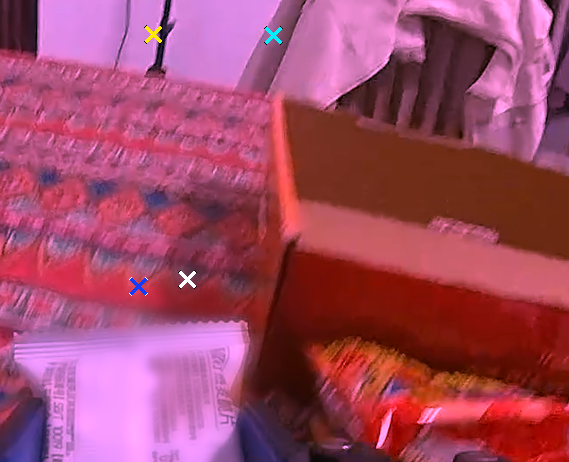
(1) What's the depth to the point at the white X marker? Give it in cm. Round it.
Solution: about 34cm
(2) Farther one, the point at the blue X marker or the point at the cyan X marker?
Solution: the point at the cyan X marker
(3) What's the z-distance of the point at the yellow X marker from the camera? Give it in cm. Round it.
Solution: about 180cm
